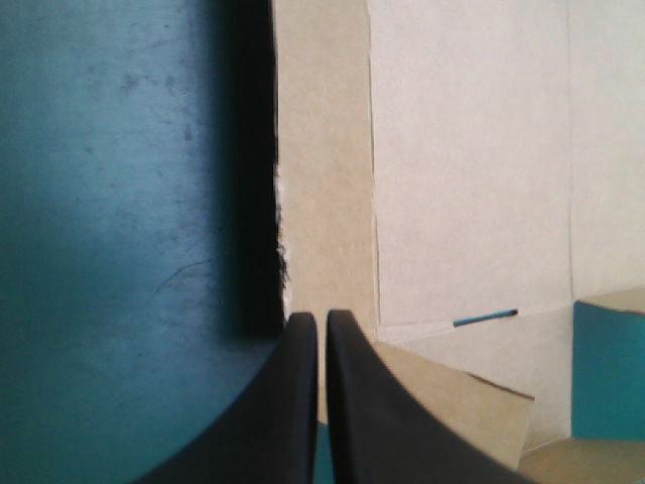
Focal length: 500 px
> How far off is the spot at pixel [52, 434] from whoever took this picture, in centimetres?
Approximately 22.0 cm.
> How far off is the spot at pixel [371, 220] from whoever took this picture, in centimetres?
Approximately 30.1 cm.
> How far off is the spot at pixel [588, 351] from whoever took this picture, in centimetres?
Approximately 39.7 cm.
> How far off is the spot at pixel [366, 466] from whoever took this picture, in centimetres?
Approximately 6.1 cm.
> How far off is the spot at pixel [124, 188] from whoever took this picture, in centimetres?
Approximately 23.6 cm.
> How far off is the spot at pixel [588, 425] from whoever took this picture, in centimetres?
Approximately 39.7 cm.
